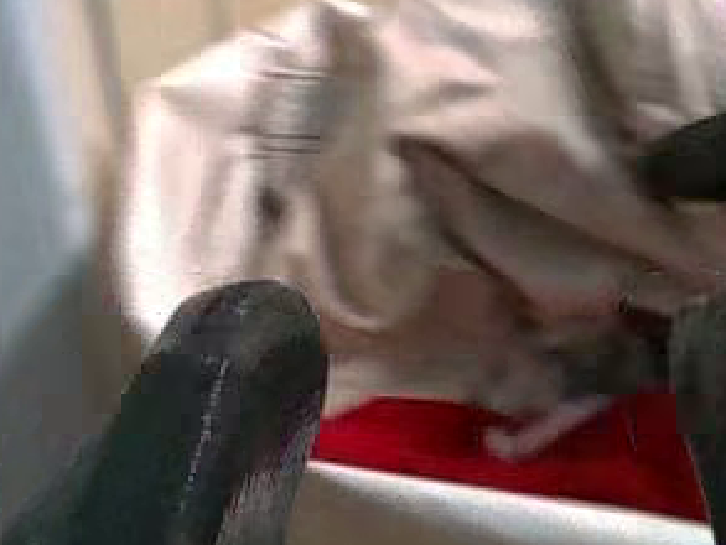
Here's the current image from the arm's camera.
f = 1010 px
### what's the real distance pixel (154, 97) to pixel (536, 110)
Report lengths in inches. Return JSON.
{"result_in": 6.1}

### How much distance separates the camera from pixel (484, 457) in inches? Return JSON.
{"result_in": 15.5}

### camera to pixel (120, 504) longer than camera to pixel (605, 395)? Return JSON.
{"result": false}

